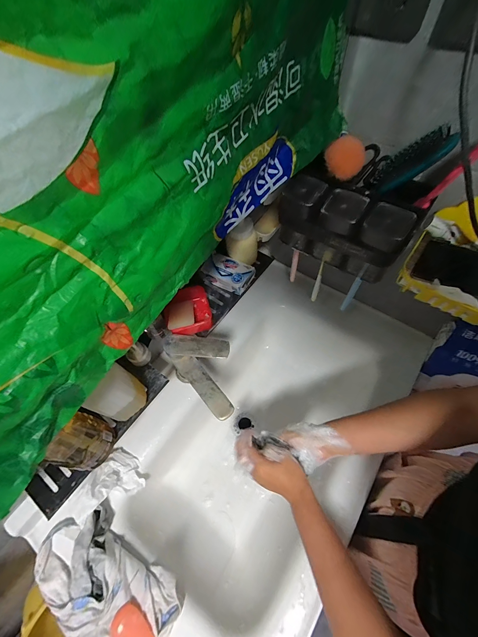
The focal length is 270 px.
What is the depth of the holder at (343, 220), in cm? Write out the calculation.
Edges: (279, 203), (408, 243)
Actual size ≈ 23.6 cm
Apparent size = √((408 - 279)² + (243 - 203)²) = 135 px
Distance from the camera = focal length · actual size / apparent size = 270 · 23.6 / 135 = 47.2 cm
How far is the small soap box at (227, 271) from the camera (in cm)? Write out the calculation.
Edges: (202, 264), (250, 283)
Actual size ≈ 10.6 cm
Apparent size = √((250 - 202)² + (283 - 264)²) = 52 px
Distance from the camera = focal length · actual size / apparent size = 270 · 10.6 / 52 = 55.0 cm
